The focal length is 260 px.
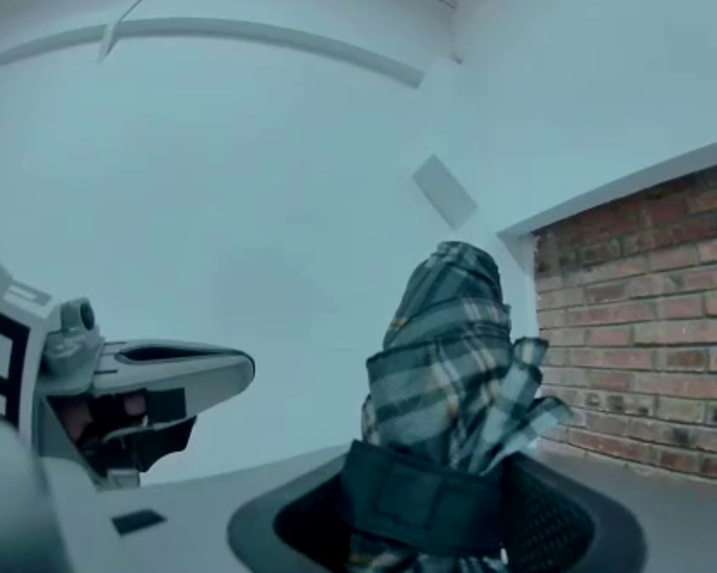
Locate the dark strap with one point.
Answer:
[418,512]

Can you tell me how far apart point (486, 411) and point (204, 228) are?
742 millimetres

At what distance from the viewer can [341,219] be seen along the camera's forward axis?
74.3cm

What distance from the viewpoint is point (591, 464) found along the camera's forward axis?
1.273ft

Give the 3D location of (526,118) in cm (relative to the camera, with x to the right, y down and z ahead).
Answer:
(45.9, -52.2, 59.5)

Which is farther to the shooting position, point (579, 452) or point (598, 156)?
point (579, 452)

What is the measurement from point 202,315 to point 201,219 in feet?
0.780

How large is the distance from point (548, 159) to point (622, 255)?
1.045ft

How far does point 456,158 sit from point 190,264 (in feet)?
2.571

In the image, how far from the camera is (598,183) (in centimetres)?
39.5

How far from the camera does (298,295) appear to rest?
0.670m

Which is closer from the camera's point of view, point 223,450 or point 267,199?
point 223,450

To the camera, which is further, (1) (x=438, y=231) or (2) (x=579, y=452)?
(1) (x=438, y=231)

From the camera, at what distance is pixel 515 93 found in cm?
63.2

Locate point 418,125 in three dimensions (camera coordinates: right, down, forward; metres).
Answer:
(0.189, -0.594, 0.860)

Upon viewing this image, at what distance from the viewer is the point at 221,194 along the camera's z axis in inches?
26.28

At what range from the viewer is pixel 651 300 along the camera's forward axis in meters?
0.346

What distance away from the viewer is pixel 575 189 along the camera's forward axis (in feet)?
1.475
